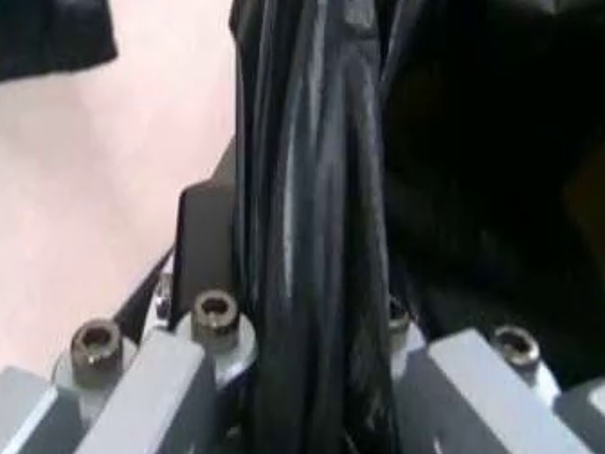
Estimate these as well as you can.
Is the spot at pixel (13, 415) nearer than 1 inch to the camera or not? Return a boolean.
False

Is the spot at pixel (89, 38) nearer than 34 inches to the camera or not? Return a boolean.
True

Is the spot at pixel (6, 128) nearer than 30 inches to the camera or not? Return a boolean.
True

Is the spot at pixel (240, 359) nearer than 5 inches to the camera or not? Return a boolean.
True

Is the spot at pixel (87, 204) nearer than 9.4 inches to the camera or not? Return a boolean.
False

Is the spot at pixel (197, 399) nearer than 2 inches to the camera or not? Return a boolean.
False

